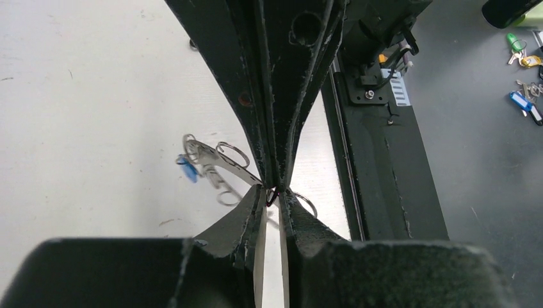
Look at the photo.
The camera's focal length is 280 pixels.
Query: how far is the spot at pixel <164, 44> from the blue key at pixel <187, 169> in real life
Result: around 193mm
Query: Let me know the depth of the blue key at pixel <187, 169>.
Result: around 354mm
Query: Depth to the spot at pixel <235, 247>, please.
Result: around 68mm
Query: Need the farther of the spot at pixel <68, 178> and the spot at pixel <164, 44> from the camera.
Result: the spot at pixel <164, 44>
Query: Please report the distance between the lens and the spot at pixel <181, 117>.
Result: around 374mm
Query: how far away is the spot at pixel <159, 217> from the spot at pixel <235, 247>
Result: around 296mm
